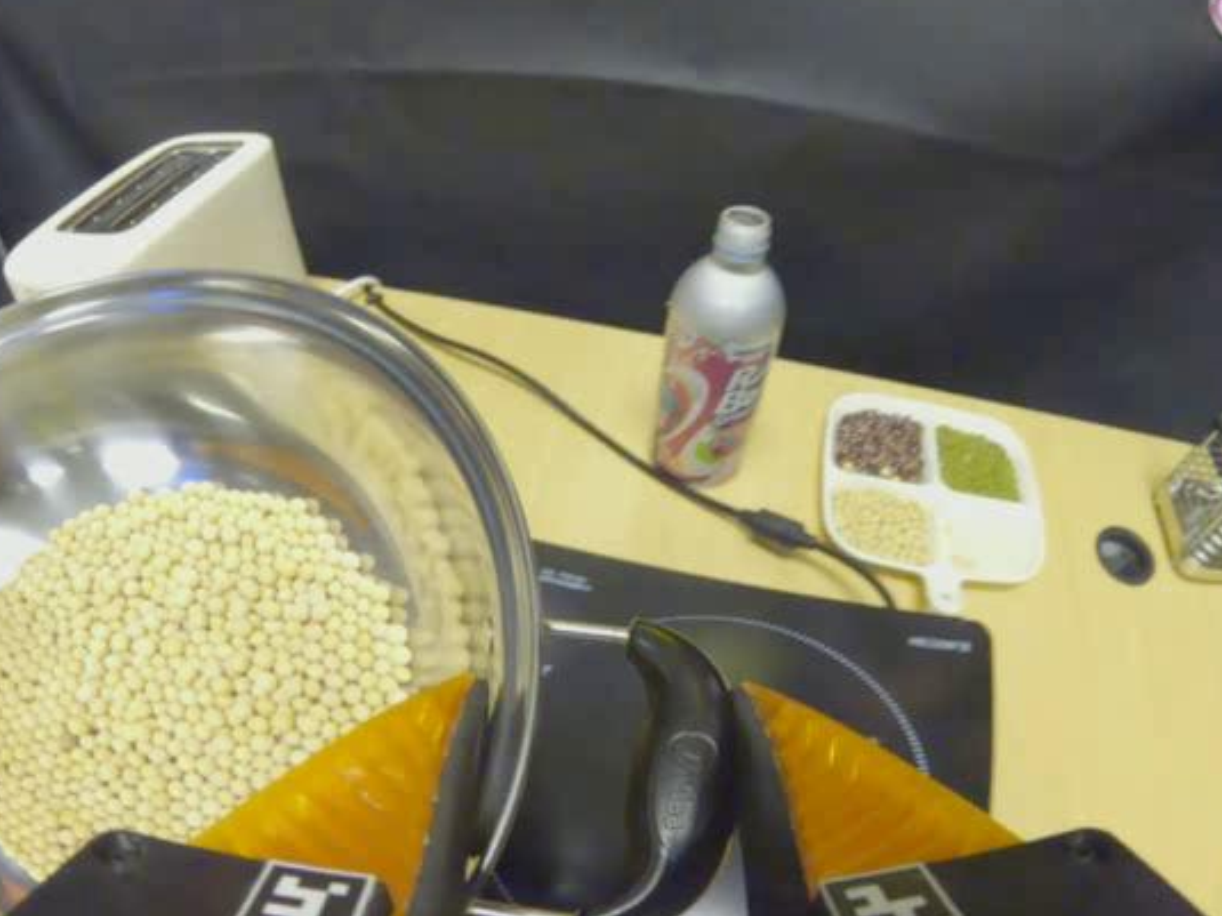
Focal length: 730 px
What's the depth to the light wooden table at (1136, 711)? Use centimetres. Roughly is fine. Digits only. 31
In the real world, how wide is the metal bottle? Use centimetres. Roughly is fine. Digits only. 6
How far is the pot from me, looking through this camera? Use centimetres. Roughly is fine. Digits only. 23
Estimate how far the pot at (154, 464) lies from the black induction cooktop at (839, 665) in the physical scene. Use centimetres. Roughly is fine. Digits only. 31
